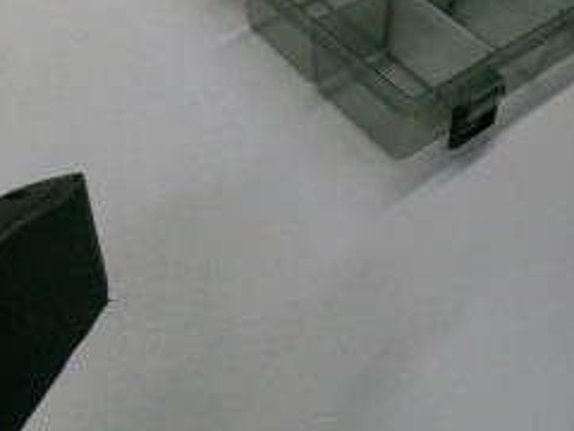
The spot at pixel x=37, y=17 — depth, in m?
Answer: approx. 0.306 meters
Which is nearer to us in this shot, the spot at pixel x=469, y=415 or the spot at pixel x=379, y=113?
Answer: the spot at pixel x=469, y=415
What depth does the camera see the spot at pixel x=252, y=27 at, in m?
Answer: approx. 0.294 meters
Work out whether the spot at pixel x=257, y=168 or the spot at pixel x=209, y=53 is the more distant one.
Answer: the spot at pixel x=209, y=53
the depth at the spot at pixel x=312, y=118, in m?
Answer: approx. 0.257 meters
